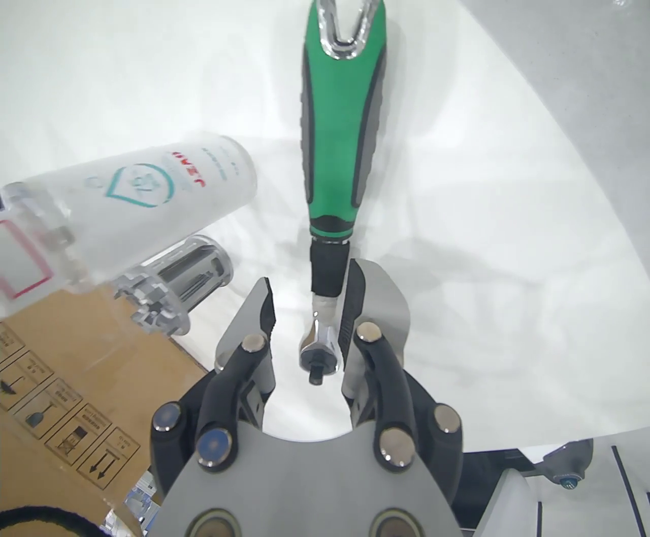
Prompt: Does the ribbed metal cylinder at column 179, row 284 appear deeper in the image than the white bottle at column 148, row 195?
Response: Yes

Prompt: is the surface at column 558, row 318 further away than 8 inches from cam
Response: No

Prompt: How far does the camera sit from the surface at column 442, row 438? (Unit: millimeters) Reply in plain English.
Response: The estimated depth of the surface at column 442, row 438 from the camera is 62 millimeters.

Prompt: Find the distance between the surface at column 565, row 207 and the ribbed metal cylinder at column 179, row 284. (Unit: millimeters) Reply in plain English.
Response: Between the surface at column 565, row 207 and the ribbed metal cylinder at column 179, row 284, the distance is 194 millimeters.

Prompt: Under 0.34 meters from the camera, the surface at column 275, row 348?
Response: Yes

